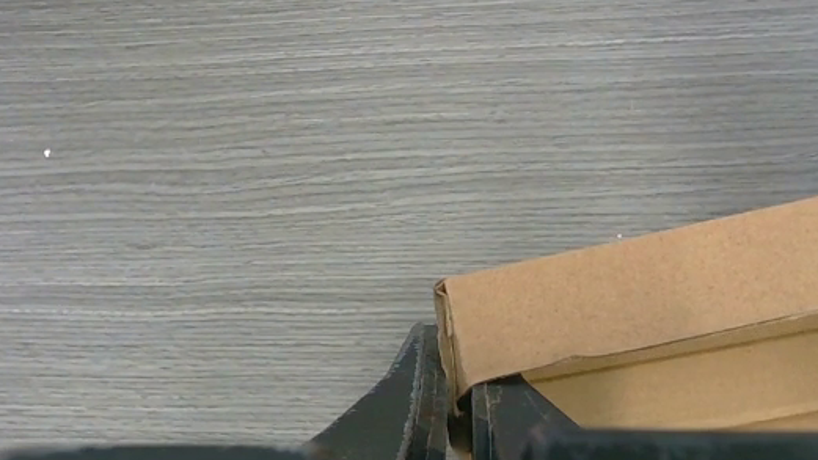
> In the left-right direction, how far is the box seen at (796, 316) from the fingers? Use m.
Centering the tool tip on the box seen at (796, 316) calls for a sideways translation of 0.060 meters right.
